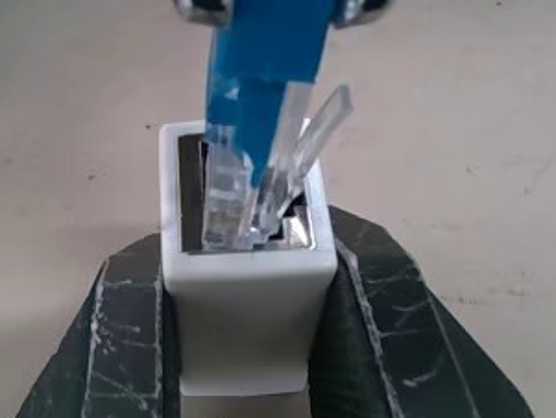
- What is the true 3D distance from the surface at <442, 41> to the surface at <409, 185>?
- 1.2 inches
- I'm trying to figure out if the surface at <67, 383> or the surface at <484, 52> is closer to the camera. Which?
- the surface at <67, 383>
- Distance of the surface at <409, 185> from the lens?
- 4.3 inches
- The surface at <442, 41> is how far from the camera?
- 5.1 inches
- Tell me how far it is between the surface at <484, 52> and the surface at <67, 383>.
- 3.6 inches
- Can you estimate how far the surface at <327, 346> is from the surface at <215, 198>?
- 0.8 inches
